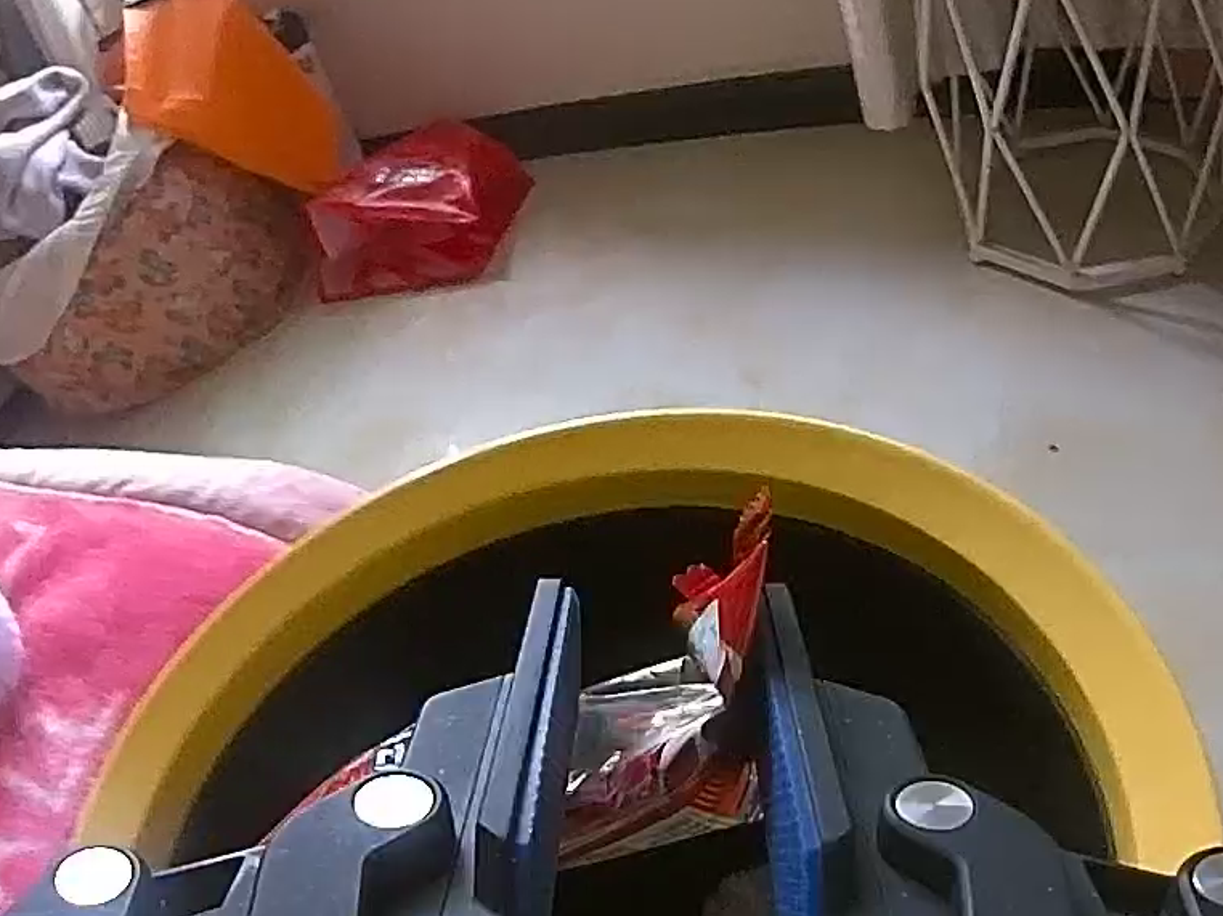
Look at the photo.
Give the depth of the yellow bin relative to the camera. ~0.17 metres
Give the depth of the orange bag at pixel (209, 74) relative to the camera. ~1.37 metres
Give the depth of the red bag at pixel (432, 204) relative to the camera. ~1.47 metres
Quick check: width of the red bag at pixel (432, 204)? ~0.36 metres
